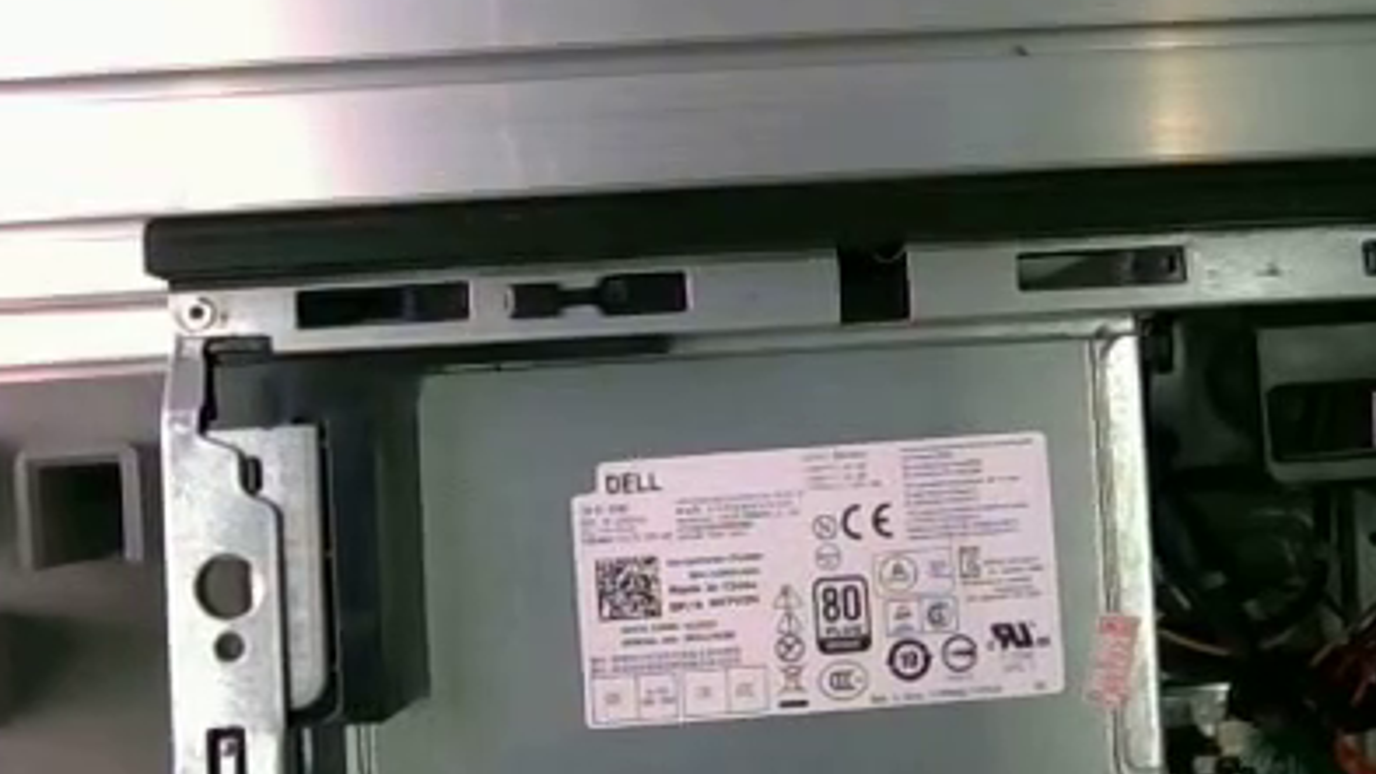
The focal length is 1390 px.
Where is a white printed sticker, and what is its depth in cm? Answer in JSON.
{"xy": [814, 576], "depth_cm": 22.2}
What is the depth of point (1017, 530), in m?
0.223
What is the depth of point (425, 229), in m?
0.213
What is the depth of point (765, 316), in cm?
21.4
